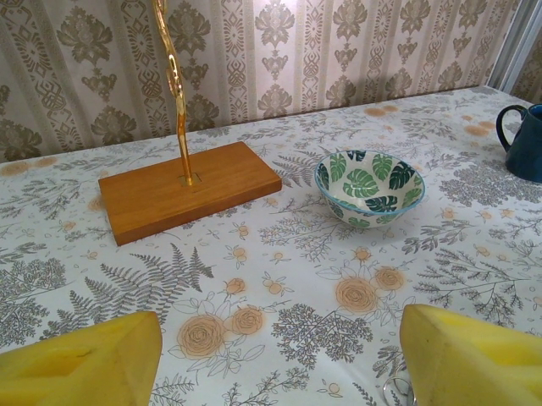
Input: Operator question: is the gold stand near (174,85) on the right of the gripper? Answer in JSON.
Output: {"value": false}
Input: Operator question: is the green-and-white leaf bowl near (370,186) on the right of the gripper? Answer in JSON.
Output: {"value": true}
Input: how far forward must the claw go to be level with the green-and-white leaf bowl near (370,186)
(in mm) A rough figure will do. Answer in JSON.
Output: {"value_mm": 321}
